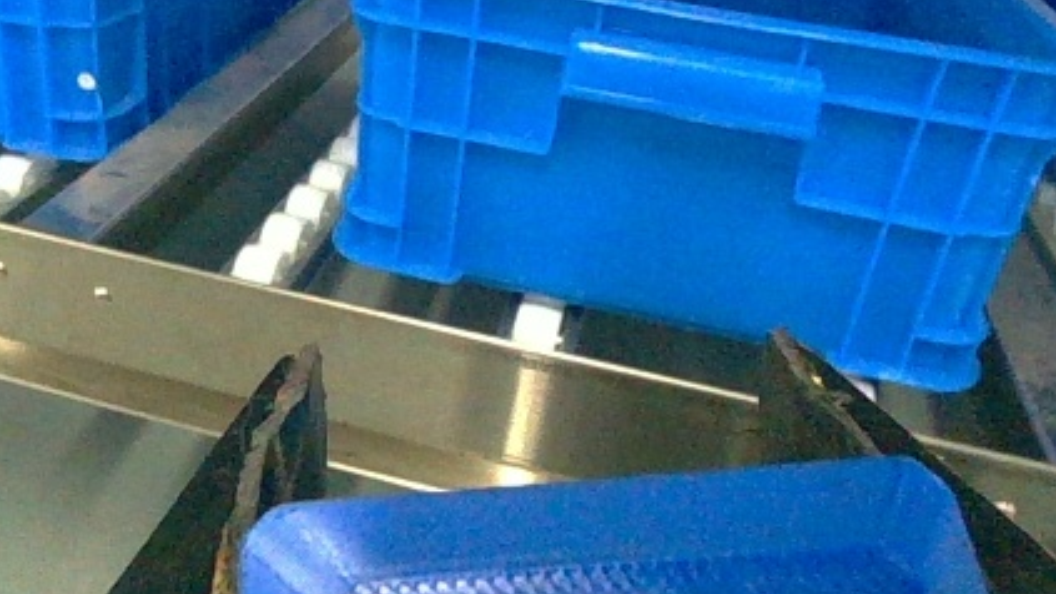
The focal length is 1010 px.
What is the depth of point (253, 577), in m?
0.07
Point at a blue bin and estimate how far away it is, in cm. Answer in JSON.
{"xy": [707, 93], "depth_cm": 41.5}
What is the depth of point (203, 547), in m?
0.07
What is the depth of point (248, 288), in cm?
48.3
